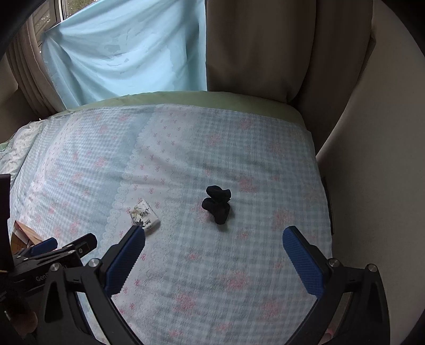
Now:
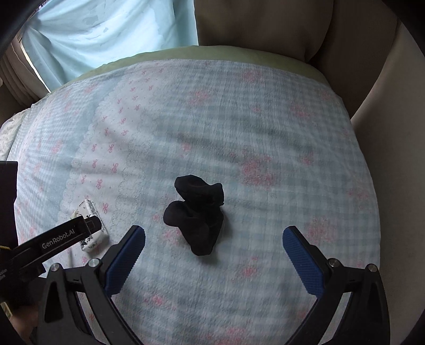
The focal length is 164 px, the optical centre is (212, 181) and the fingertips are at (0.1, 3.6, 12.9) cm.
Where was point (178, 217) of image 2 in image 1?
[209, 204]
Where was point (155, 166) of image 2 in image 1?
[190, 181]
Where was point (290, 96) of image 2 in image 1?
[269, 138]
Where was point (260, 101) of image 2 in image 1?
[250, 143]
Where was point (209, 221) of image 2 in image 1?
[224, 206]
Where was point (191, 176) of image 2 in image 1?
[215, 186]
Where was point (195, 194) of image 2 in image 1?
[218, 193]
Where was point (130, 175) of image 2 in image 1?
[174, 186]
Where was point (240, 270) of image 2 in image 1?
[239, 234]
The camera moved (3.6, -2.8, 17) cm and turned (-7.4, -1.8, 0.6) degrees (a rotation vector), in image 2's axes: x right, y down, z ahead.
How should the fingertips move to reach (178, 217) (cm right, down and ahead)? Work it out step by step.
Match in image 1: (209, 204)
Lens distortion: too large to triangulate
Depth ~ 14.0 cm
Right of the camera ~ -3.0 cm
Down from the camera ~ 3.2 cm
From the fingertips = (right, down, depth) - fingertips = (-3.0, 3.2, 14.0) - (0.1, 3.6, 12.9) = (-3.1, -0.4, 1.1) cm
If I closed now, would that point be between the fingertips? maybe
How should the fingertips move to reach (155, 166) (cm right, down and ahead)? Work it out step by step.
Match in image 1: (190, 181)
Lens distortion: too large to triangulate
Depth ~ 20.2 cm
Right of the camera ~ -7.4 cm
Down from the camera ~ -2.0 cm
From the fingertips = (right, down, depth) - fingertips = (-7.4, -2.0, 20.2) - (0.1, 3.6, 12.9) = (-7.5, -5.6, 7.3) cm
If I closed now, would that point be between the fingertips? no
